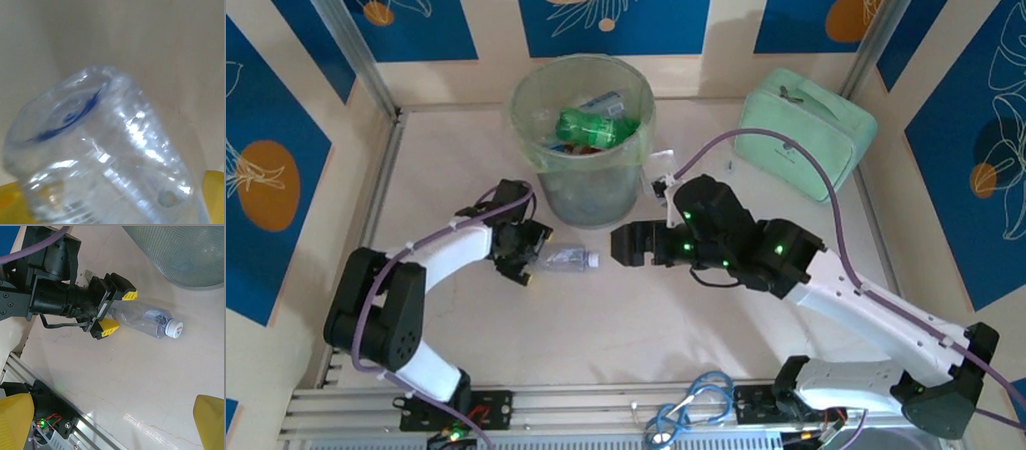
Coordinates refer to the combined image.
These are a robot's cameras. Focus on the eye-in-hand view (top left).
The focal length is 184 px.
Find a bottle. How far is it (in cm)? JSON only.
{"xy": [105, 149], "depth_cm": 10.0}
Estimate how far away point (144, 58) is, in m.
0.087
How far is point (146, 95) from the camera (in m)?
0.097
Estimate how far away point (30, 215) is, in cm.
6.5
